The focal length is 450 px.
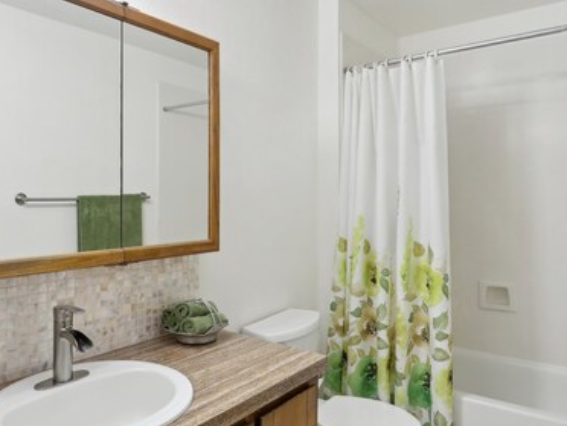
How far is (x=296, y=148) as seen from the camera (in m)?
2.43

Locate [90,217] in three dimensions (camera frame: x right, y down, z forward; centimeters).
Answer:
(-59, 1, 136)

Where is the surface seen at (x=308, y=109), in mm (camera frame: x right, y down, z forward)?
(134, -580, 2527)

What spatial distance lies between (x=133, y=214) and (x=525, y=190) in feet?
7.93

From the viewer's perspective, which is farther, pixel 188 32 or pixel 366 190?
pixel 366 190

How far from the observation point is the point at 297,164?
2.45m

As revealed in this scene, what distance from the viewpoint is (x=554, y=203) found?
2.78 meters

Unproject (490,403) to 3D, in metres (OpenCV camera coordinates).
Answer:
(0.97, 0.90, 2.23)

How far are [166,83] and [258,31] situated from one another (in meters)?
0.73

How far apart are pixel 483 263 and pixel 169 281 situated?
7.05 ft

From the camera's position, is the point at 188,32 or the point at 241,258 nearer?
the point at 188,32

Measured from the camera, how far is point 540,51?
278 cm

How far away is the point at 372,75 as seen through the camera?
95.5 inches

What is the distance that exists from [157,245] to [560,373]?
98.6 inches

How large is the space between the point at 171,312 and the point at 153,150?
0.59 m

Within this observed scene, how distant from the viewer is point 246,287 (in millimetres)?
2096

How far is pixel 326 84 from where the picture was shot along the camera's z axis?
2.56 m

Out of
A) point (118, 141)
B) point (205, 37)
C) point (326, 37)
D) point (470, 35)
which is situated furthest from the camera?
point (470, 35)

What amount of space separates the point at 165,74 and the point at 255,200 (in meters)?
0.76

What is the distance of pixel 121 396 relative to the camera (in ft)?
4.35

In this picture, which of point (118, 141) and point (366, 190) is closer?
point (118, 141)

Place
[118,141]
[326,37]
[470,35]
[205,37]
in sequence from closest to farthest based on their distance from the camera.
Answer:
[118,141] → [205,37] → [326,37] → [470,35]

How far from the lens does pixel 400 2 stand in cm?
265
